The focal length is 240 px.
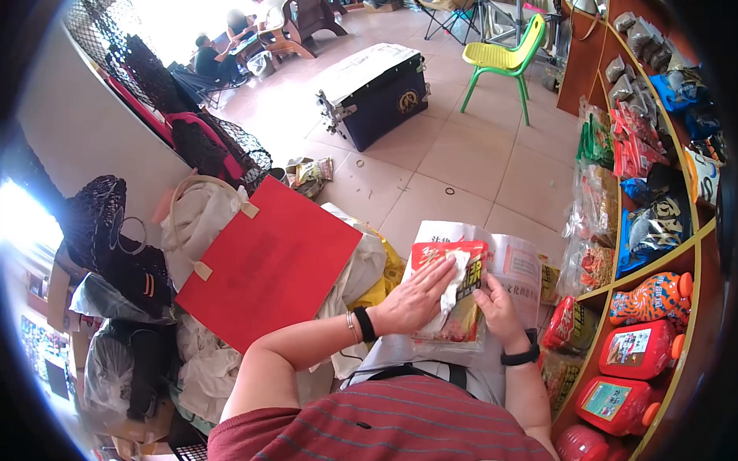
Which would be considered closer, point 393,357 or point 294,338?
point 294,338

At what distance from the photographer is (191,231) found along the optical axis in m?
0.552

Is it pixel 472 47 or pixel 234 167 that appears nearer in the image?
pixel 234 167

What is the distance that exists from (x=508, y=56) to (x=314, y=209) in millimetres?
1226

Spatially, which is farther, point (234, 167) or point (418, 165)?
point (418, 165)

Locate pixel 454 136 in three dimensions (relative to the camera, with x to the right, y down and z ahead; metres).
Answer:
(0.443, -0.483, 1.132)

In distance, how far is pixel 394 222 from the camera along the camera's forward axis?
1028 mm

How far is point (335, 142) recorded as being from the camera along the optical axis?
1.344 m

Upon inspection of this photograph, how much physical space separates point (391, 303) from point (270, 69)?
2.696m

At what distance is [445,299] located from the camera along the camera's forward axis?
14.98 inches

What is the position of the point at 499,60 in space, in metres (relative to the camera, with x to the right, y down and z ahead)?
(0.652, -0.840, 0.847)

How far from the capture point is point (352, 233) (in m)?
0.725

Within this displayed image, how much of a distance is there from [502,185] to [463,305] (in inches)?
30.61

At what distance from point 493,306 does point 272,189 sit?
25.95 inches

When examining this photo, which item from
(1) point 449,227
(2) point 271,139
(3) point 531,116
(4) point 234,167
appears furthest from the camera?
(2) point 271,139

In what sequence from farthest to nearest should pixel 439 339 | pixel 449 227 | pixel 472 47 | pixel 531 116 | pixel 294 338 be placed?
1. pixel 531 116
2. pixel 472 47
3. pixel 449 227
4. pixel 439 339
5. pixel 294 338

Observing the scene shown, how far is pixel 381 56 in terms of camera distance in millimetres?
970

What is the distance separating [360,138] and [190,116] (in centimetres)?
81.7

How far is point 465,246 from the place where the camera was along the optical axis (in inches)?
16.80

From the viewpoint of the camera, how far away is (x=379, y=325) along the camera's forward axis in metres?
0.385

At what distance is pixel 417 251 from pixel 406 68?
958mm

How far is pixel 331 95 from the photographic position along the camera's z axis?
37.46 inches

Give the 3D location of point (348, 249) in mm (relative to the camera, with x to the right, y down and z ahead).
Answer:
(-60, 56, 708)
